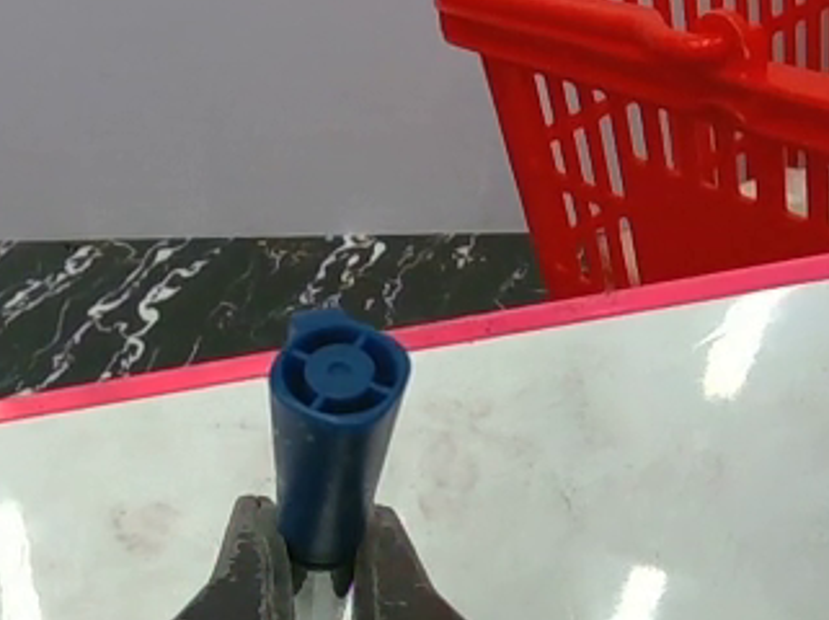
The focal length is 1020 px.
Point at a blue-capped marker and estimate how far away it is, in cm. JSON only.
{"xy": [342, 373], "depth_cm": 9.1}
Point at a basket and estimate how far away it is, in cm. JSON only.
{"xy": [680, 37], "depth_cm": 27.9}
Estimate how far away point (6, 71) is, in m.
0.755
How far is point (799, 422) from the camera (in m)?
0.225
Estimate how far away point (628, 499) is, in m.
0.230
